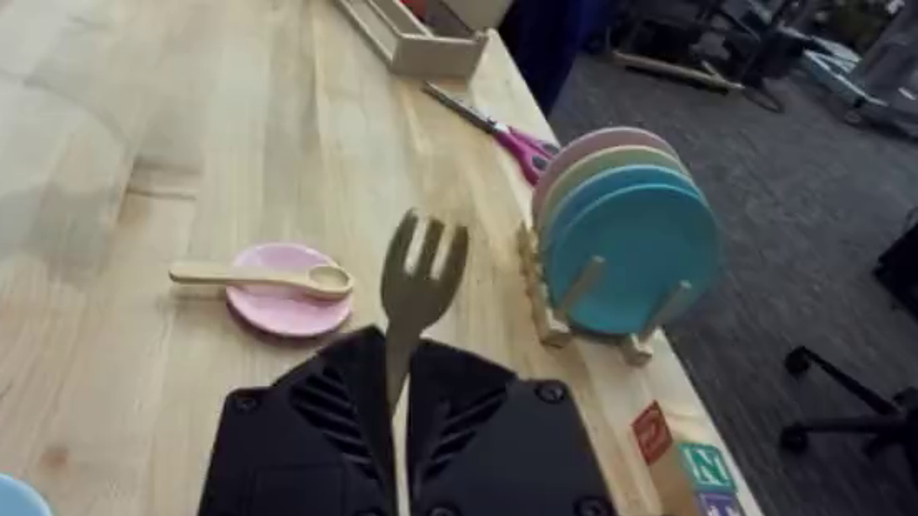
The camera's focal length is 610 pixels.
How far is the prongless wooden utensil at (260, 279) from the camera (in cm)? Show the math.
Real size ~ 10.7 cm
Edge pixels: (171, 278), (351, 282)
Size in the image = sqrt((351 - 171)**2 + (282 - 278)**2) = 180 px
Distance from the camera = focal length * real size / size in the image = 610 * 10.7 / 180 = 36.3 cm
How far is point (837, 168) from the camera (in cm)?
355.2
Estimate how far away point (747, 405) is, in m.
1.835
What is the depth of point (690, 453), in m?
0.352
